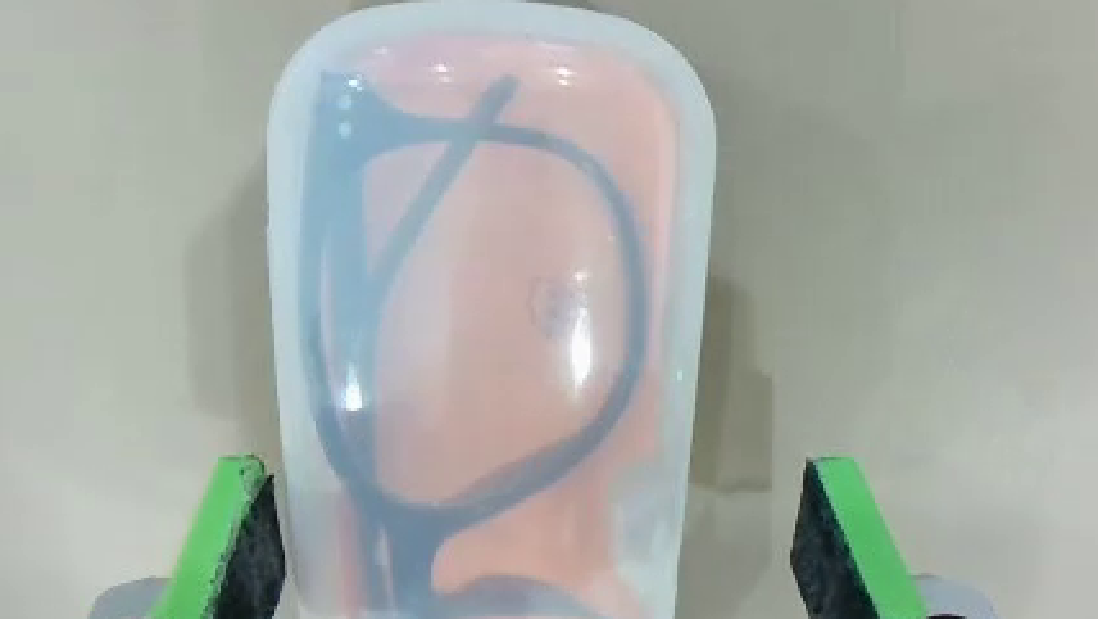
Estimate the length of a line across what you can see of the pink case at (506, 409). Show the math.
True size: about 6.4 cm
Endpoints: (278, 409), (693, 409)
Size in the image = 693 - 278 = 415 px
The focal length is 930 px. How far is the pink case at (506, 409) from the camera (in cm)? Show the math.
Depth = focal length * true size / size in the image = 930 * 6.4 / 415 = 14.3 cm
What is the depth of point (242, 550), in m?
0.114
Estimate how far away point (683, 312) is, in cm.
13.9
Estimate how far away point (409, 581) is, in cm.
14.1
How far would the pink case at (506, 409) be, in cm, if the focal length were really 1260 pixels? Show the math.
Depth = focal length * true size / size in the image = 1260 * 6.4 / 415 = 19.4 cm
